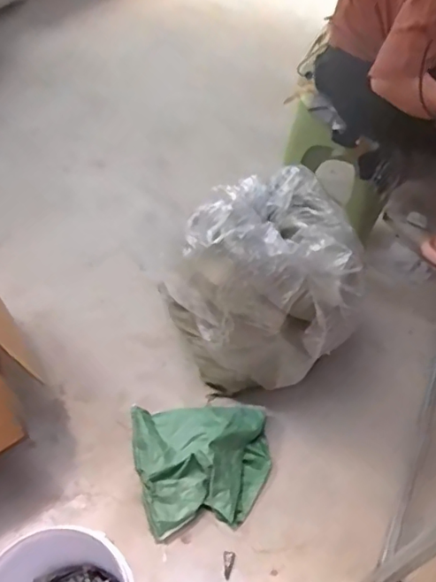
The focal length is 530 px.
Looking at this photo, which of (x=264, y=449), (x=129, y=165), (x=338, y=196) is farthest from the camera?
(x=338, y=196)

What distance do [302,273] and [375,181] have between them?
0.54 meters

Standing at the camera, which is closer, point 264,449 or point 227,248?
point 227,248

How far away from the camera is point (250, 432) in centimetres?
127.8

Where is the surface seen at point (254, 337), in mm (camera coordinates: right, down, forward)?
(78, 101, 1153)

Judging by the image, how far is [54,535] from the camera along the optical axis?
3.119 ft

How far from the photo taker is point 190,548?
1152mm

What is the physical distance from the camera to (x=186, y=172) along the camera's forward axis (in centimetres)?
185.8

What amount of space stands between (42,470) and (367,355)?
963mm

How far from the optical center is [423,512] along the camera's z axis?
1039mm

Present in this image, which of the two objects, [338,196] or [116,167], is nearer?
[116,167]

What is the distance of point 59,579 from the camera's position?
106.1 cm

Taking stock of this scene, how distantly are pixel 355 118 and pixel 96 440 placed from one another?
1093 mm

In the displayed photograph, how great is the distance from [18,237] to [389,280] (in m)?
1.23

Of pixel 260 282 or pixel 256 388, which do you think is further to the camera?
pixel 256 388

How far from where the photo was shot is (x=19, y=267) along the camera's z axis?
67.63 inches

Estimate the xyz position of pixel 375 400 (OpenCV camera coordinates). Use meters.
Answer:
(0.455, 0.316, 1.541)

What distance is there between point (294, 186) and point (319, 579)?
94.5 cm

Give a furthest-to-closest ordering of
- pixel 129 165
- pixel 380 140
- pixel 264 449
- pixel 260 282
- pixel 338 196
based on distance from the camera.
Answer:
pixel 338 196 → pixel 129 165 → pixel 380 140 → pixel 264 449 → pixel 260 282

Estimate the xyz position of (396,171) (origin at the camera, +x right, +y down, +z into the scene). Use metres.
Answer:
(0.488, -0.327, 1.485)

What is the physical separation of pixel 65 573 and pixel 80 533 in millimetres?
179

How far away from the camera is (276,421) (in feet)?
4.63

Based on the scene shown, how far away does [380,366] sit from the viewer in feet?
5.20
